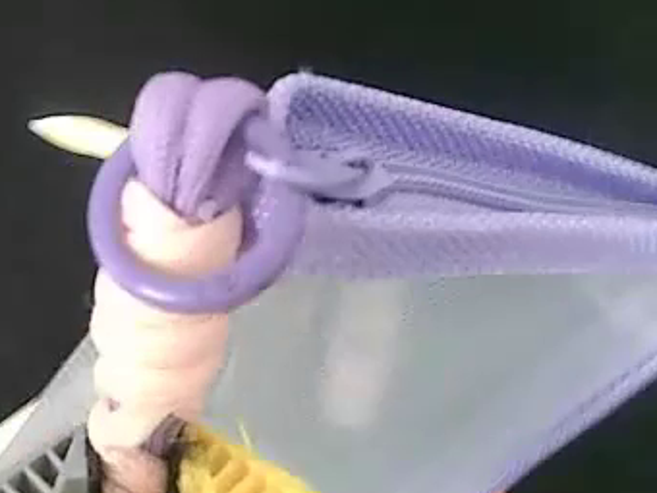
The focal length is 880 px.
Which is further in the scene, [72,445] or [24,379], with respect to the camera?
[24,379]

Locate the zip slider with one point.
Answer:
[354, 180]

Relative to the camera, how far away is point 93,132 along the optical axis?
0.292 m

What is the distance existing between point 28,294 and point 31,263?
0.035 ft

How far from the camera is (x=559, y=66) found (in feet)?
0.960

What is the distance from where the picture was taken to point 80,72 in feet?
0.964

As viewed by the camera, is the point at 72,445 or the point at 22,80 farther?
the point at 22,80

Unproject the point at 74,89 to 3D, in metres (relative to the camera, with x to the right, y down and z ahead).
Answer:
(-0.086, -0.053, 0.293)

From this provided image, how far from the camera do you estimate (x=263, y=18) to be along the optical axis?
0.294 m

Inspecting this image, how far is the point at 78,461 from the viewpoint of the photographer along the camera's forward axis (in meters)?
0.112

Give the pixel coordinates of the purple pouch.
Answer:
(480, 345)

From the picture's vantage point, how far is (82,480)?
0.355 ft

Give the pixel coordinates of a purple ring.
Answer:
[192,238]

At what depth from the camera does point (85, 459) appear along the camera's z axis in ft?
0.371

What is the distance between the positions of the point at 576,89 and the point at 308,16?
0.088 meters

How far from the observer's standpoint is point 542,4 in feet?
0.965

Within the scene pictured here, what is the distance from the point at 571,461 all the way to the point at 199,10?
18.7 centimetres

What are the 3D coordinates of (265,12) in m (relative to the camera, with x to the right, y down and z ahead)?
(-0.021, -0.077, 0.295)

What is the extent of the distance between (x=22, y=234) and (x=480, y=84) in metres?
0.158

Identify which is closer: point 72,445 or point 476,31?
point 72,445
